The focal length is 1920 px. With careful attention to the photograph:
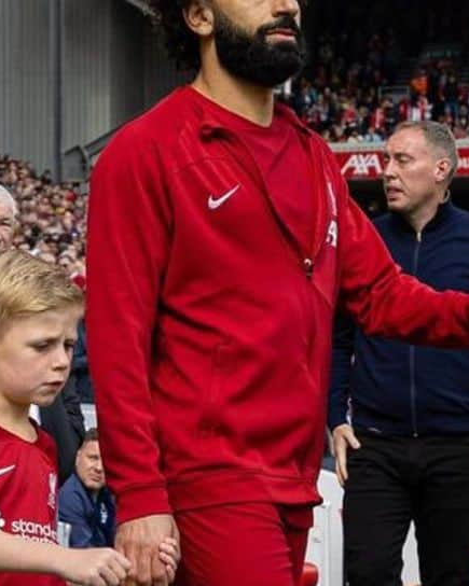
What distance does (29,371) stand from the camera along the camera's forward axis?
11.3ft

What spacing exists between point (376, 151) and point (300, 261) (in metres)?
37.3

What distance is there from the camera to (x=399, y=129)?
6.38m

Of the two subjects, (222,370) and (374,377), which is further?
(374,377)

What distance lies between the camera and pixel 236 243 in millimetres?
3650

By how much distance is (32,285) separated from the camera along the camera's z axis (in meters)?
3.45

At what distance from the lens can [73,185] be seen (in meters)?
40.7

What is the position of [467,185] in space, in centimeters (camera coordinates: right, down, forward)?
(512, -234, 4265)

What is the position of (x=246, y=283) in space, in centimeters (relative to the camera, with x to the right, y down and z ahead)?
(2, -2, 363)

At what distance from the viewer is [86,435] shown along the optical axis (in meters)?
8.31

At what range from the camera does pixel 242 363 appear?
3599 millimetres

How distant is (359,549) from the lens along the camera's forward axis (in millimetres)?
6154

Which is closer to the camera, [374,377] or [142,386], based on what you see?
[142,386]

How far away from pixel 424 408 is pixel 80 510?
7.33 ft

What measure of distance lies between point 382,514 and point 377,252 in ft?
7.51

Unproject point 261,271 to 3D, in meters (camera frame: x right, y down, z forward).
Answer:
(0.05, -0.04, 3.65)

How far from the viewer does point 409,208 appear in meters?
6.32

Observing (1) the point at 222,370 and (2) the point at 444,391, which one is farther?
(2) the point at 444,391

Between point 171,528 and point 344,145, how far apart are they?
127 ft

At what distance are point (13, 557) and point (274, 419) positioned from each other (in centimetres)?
68

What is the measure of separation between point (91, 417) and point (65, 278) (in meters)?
9.02
